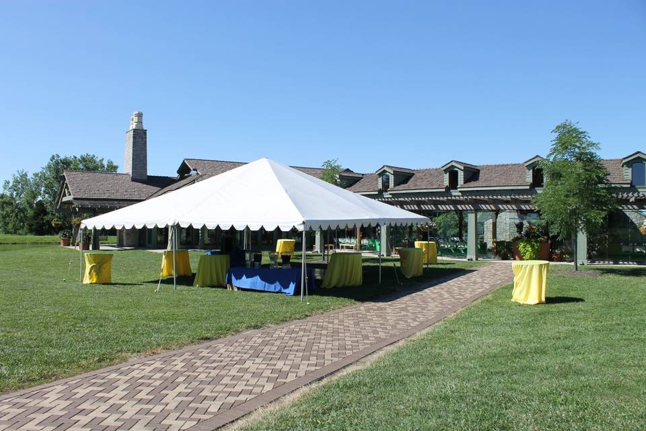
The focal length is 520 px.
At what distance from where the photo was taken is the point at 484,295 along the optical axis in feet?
41.4

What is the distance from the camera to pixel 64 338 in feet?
24.9

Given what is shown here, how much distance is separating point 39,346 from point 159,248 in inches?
998

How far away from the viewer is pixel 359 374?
5.97 m

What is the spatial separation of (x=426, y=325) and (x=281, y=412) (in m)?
4.76

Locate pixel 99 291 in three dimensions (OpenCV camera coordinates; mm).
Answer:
(-5361, 1814, 12539)

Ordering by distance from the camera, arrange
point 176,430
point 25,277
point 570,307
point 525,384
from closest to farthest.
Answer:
point 176,430, point 525,384, point 570,307, point 25,277

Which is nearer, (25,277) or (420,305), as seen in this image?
(420,305)

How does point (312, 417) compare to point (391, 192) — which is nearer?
point (312, 417)

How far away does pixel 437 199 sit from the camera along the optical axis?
2530cm

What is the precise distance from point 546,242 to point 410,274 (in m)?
8.57

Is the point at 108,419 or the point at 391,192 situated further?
the point at 391,192

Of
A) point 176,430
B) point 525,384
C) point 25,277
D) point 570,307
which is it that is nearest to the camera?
point 176,430

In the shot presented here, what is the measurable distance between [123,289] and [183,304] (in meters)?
3.16

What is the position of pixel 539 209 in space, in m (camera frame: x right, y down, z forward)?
(7.82, -0.23, 18.91)

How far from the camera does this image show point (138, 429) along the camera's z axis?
450 centimetres

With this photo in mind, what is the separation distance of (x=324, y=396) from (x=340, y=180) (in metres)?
28.2

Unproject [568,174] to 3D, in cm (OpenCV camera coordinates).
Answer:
(756, -126, 1614)

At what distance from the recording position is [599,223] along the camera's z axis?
1627 centimetres

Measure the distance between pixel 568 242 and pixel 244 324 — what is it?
18.3 m

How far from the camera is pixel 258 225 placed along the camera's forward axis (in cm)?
1207

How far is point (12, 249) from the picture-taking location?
32625 millimetres

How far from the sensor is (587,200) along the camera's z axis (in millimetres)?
16078
